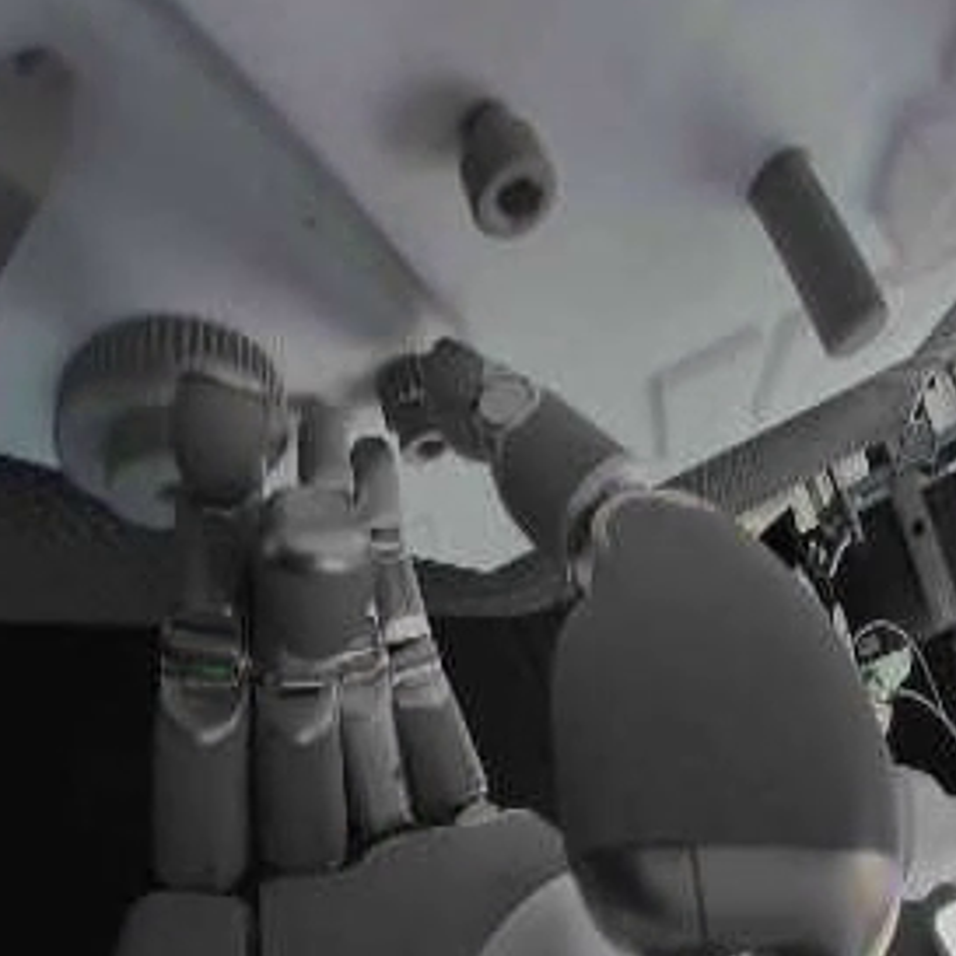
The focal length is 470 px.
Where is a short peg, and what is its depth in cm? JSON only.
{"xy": [509, 166], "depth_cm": 5.5}
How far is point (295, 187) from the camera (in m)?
0.072
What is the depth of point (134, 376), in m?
0.078
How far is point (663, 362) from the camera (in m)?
0.178
